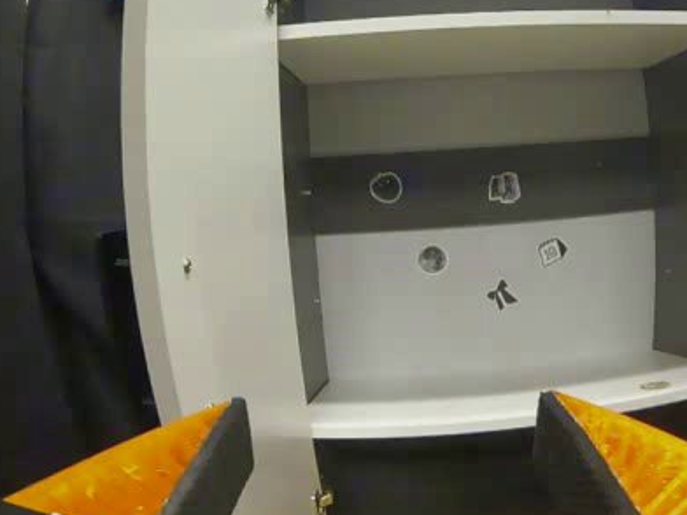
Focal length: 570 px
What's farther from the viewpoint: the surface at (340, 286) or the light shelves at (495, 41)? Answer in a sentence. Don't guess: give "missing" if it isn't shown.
Of the surface at (340, 286) and the light shelves at (495, 41), the more distant from the viewpoint is the surface at (340, 286).
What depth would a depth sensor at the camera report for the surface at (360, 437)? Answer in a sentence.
From the viewpoint of this photo, the surface at (360, 437) is 545 millimeters away.
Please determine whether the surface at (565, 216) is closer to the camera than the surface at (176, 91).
no
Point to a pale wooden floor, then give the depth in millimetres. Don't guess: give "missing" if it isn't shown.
missing
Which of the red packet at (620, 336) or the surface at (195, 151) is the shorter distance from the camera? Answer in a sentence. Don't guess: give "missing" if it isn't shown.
missing
